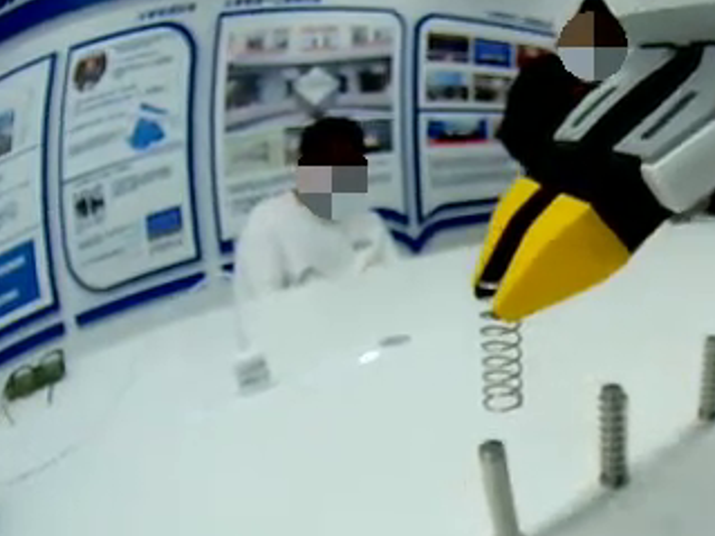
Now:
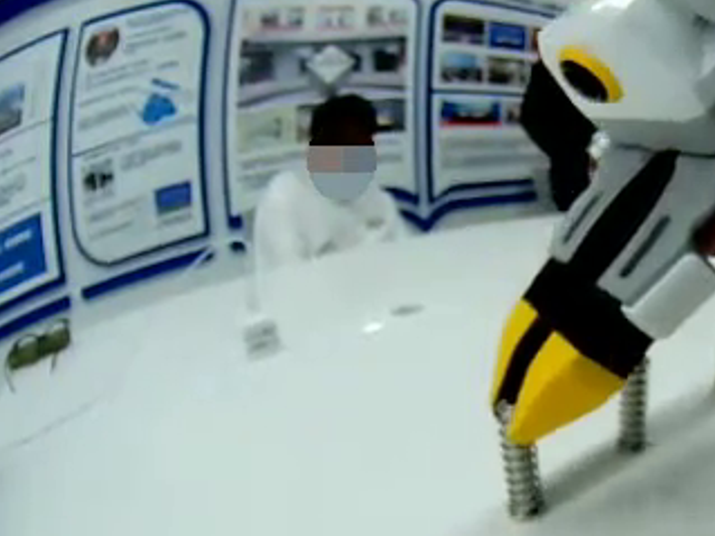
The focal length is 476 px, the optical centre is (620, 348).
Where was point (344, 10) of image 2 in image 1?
[328, 30]
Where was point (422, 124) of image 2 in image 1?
[409, 144]
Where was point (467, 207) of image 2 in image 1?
[455, 226]
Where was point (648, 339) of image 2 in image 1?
moved
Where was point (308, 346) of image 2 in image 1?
[299, 379]
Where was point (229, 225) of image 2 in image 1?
[221, 249]
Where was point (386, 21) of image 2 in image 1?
[371, 41]
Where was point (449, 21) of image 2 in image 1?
[433, 39]
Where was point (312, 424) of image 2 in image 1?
[304, 461]
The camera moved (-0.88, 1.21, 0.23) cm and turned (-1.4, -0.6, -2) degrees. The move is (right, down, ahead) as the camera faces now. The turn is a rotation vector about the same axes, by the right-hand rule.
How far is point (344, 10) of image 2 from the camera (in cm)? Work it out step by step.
Match in image 1: (328, 30)
Lens distortion: too large to triangulate
Depth by eye ≈ 146.2 cm
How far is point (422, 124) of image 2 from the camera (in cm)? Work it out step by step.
Match in image 1: (409, 144)
Lens distortion: too large to triangulate
Depth by eye ≈ 201.3 cm
